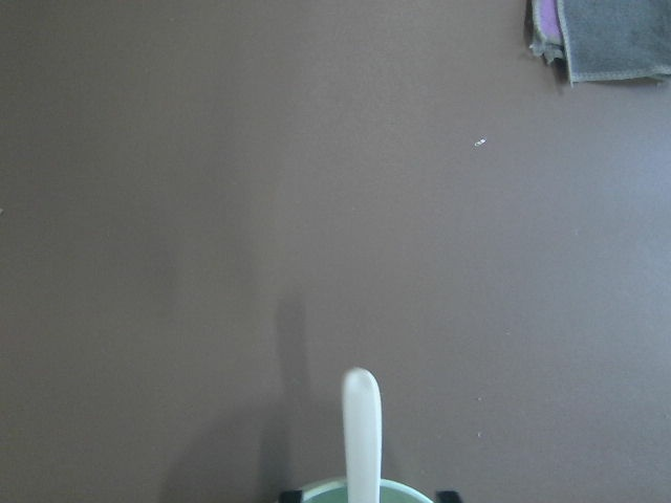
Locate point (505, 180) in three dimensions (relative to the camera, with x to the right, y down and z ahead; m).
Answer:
(0.112, -0.049, 0.323)

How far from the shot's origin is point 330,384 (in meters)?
0.28

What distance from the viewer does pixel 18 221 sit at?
0.24 metres

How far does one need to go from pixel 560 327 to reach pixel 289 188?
0.20 meters

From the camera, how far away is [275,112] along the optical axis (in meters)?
0.28

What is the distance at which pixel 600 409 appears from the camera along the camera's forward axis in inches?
12.90

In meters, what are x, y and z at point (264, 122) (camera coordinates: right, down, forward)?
(-0.041, -0.076, 0.282)

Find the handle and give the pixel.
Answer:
(361, 424)

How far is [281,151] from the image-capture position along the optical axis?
0.928 feet

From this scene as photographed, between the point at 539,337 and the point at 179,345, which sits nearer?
the point at 179,345

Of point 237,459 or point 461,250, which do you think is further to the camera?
point 461,250

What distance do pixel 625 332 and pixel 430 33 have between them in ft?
0.80

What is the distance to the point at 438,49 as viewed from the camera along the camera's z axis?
1.041ft

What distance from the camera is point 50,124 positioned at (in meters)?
0.25

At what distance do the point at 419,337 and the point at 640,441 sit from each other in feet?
0.59

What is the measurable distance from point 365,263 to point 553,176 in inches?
5.88

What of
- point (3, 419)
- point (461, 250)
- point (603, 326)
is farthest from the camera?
point (603, 326)

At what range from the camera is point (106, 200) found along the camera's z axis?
0.836ft
